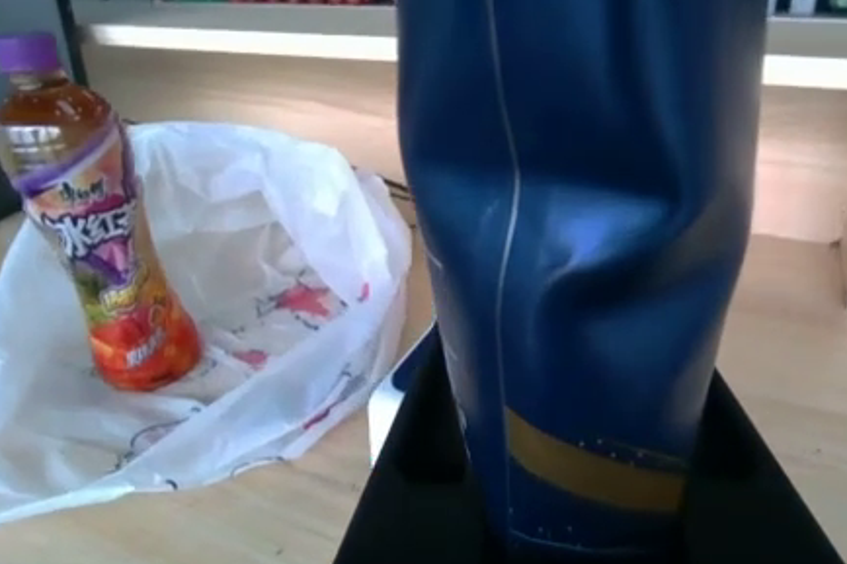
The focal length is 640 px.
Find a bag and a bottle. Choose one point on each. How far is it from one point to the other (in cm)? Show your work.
Bag: pixel (22, 440), depth ≈ 36.5 cm
Bottle: pixel (55, 129), depth ≈ 34.0 cm
Gap across the image ≈ 17.5 cm
Depth gap = 36.5 - 34.0 = 2.5 cm
Total distance = √(gap across the image² + depth gap²) = √(17.5² + 2.5²) = 17.7 cm
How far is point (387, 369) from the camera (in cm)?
42.7
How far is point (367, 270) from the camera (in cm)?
48.1
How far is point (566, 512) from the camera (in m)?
0.07
